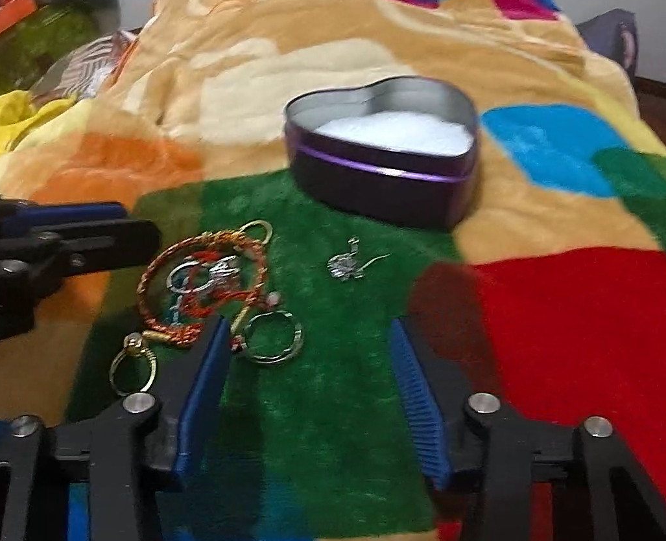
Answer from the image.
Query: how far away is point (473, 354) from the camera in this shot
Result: approx. 13.1 centimetres
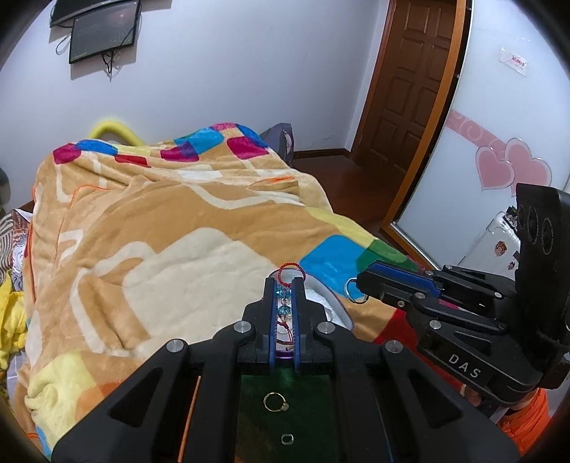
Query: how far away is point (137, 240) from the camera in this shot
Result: approx. 24.3 centimetres
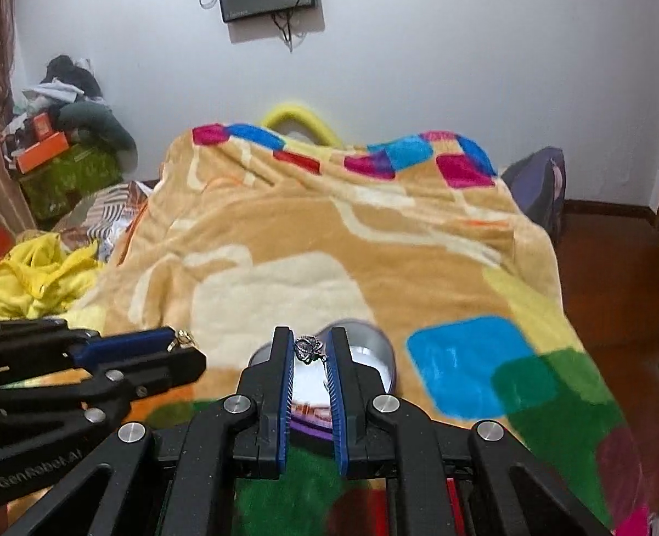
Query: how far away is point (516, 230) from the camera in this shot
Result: approx. 47.4 centimetres
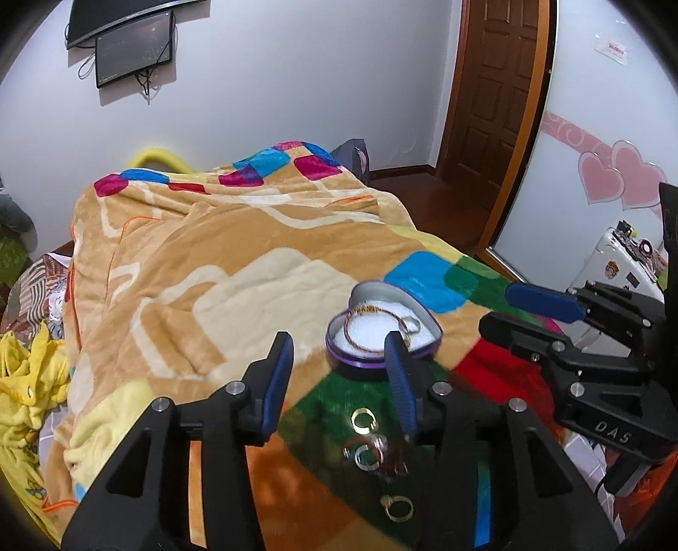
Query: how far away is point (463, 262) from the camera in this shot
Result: approx. 35.4 centimetres
